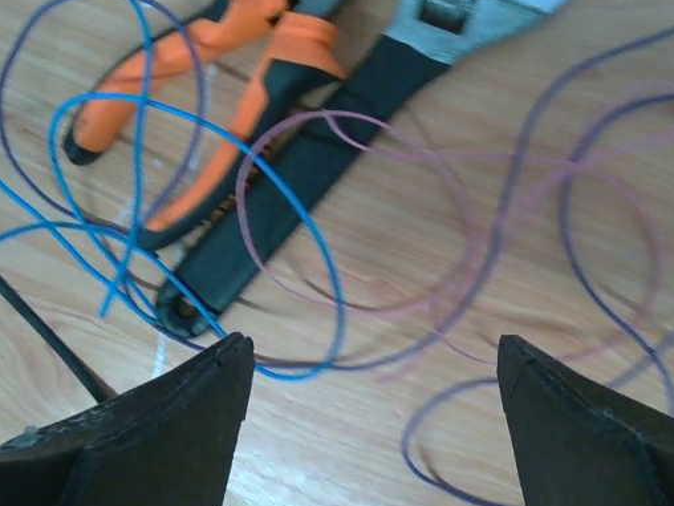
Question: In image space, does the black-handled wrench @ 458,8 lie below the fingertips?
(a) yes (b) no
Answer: b

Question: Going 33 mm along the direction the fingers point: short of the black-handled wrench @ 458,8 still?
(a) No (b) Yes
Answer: b

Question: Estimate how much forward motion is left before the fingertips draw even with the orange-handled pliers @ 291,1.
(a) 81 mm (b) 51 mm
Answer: a

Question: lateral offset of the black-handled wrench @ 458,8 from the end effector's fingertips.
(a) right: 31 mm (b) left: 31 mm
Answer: a

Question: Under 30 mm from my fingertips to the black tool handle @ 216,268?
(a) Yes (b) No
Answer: b

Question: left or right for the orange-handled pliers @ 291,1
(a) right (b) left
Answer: b

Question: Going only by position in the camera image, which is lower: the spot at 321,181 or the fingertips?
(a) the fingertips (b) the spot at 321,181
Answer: a

